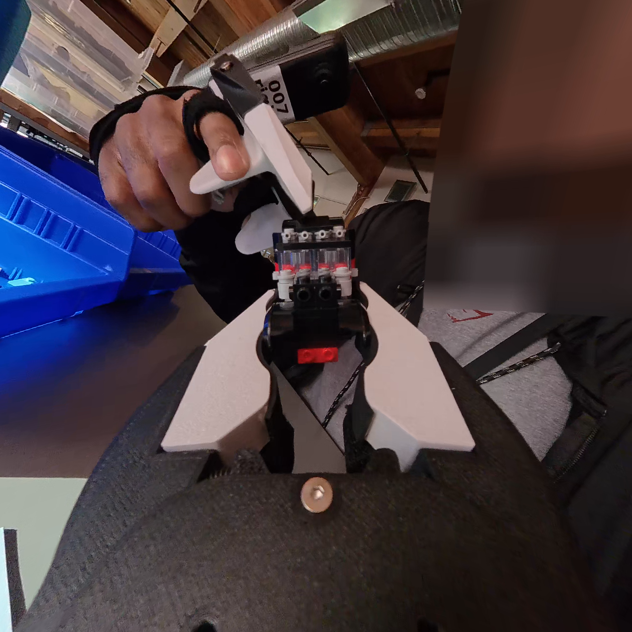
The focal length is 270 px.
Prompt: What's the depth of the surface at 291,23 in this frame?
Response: About 2086 millimetres.

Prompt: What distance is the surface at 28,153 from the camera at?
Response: About 402 millimetres.

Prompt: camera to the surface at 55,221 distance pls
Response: About 253 millimetres.

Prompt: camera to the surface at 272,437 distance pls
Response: About 261 millimetres.

